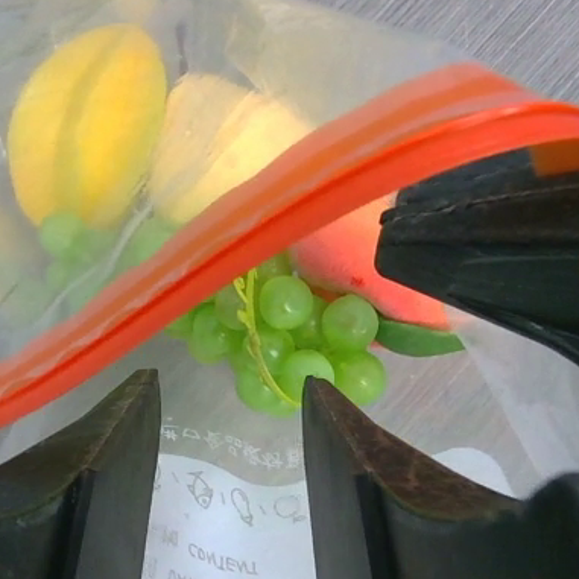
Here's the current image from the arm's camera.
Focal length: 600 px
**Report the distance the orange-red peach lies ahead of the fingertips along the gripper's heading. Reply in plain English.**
Estimated 4.7 centimetres.

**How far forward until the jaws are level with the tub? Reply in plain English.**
The camera can't see the tub from here.

